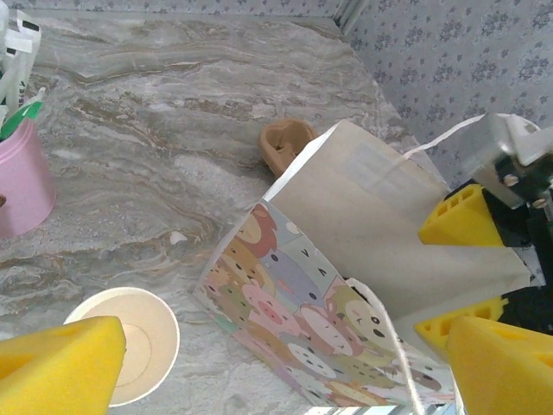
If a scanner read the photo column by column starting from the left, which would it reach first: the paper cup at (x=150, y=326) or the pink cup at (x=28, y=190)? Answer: the pink cup
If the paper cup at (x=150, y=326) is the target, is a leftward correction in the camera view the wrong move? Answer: no
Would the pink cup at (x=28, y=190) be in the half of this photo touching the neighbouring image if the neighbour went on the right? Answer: no
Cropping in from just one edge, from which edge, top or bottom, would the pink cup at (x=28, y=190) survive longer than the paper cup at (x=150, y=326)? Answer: bottom
